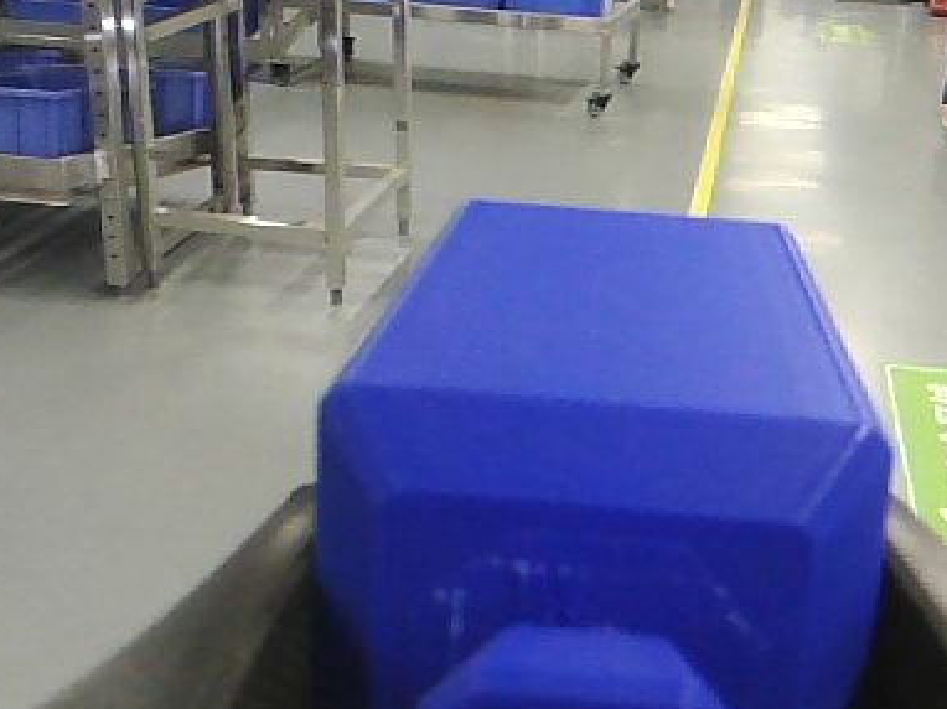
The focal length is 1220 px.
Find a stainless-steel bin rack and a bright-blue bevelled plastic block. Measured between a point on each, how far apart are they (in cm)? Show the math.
Stainless-steel bin rack: pixel (95, 11), depth ≈ 265.9 cm
Bright-blue bevelled plastic block: pixel (593, 422), depth ≈ 9.4 cm
Gap across the image ≈ 123.9 cm
Depth gap = 265.9 - 9.4 = 256.5 cm
Total distance = sqrt(gap across the image^2 + depth gap^2) = sqrt(123.9^2 + 256.5^2) = 284.9 cm
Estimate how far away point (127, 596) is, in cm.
179.7
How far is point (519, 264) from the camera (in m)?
0.126
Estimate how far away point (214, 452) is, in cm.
221.9
